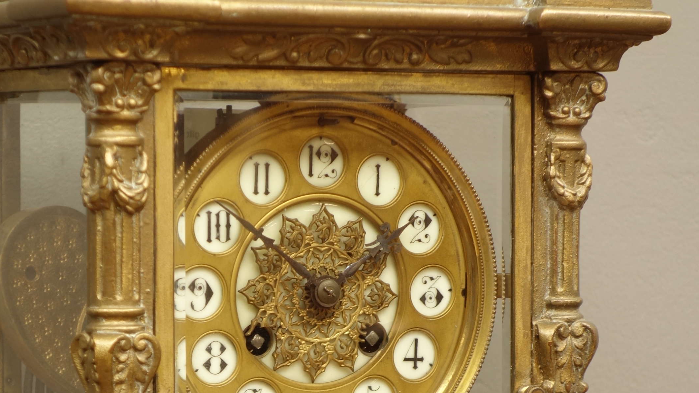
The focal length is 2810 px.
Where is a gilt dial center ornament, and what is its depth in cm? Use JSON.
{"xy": [321, 300], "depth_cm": 97.6}
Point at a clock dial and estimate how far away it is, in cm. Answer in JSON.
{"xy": [327, 289], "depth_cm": 97.6}
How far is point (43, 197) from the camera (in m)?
0.988
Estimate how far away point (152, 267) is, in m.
0.943
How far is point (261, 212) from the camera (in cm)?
97.0
